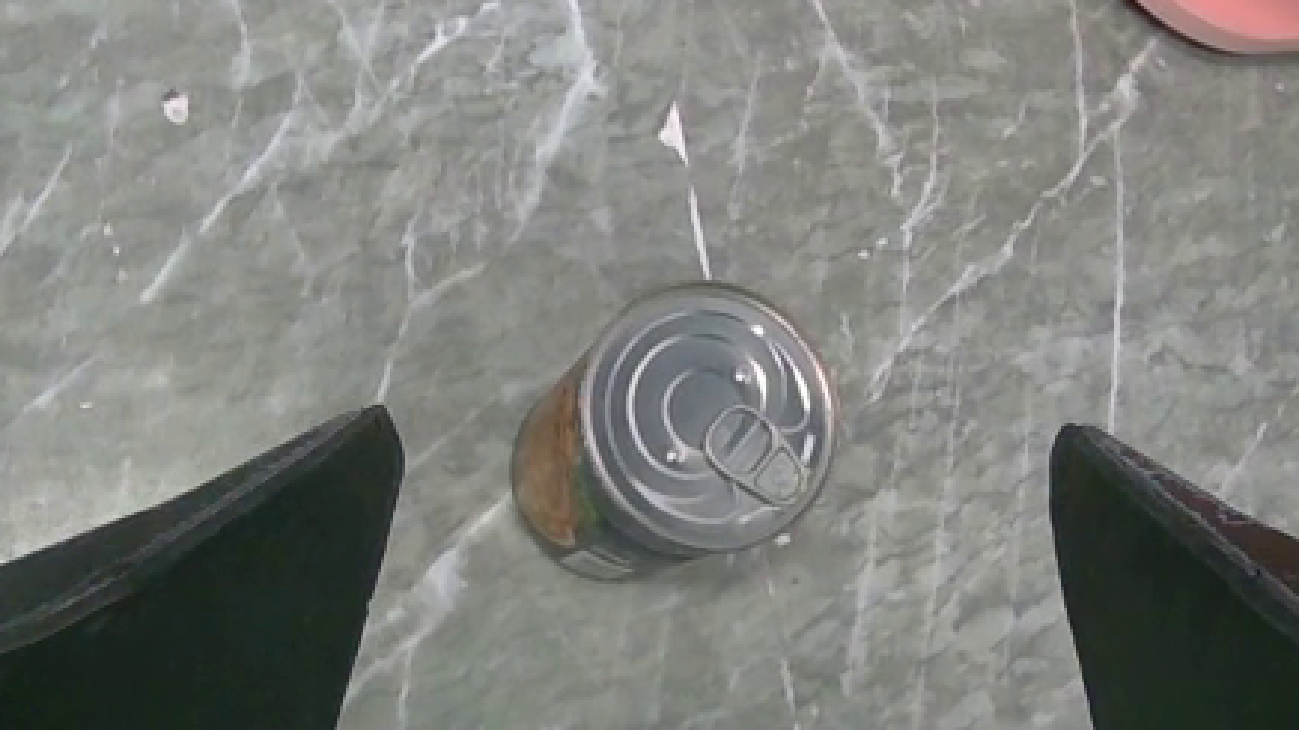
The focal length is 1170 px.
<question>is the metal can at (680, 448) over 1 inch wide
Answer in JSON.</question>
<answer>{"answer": true}</answer>
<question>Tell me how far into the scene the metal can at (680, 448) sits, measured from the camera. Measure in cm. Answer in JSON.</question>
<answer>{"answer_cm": 31.1}</answer>
